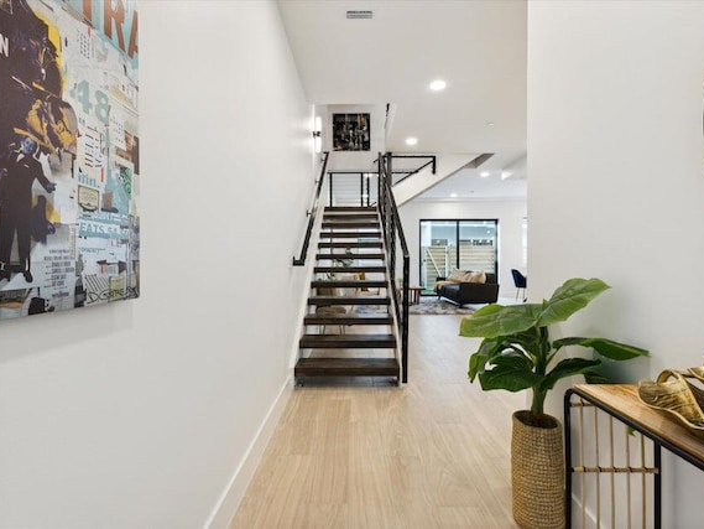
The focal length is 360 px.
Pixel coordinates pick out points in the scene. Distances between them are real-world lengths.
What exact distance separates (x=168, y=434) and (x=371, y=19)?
3.20 metres

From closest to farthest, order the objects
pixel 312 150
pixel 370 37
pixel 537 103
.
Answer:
pixel 537 103
pixel 370 37
pixel 312 150

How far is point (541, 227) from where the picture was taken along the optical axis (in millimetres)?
1927

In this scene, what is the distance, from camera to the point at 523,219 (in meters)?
12.0

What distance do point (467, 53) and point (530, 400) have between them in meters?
3.20

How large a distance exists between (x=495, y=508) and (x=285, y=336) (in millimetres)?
1984

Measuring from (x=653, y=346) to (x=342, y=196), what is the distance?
35.5ft

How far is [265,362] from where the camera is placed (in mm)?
2438

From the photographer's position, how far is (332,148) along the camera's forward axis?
724 cm

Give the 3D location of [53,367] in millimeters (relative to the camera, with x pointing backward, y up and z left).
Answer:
(-723, -208, 604)

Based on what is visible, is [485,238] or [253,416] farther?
[485,238]

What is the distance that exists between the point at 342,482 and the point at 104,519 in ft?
4.41

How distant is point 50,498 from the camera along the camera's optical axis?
715 millimetres

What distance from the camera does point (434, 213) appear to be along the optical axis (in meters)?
12.0

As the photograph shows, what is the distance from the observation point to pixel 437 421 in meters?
2.70

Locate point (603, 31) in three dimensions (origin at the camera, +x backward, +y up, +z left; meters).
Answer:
(-1.44, 0.91, -0.98)

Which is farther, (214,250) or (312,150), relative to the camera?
(312,150)

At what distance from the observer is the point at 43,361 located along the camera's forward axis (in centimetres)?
70

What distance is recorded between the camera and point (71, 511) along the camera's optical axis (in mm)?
766

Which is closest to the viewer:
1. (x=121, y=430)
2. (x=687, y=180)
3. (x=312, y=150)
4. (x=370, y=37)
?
(x=121, y=430)

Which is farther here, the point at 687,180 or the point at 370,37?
the point at 370,37

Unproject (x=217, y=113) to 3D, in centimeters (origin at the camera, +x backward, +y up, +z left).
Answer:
(-158, 66, 59)

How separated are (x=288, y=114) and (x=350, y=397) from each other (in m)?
2.61
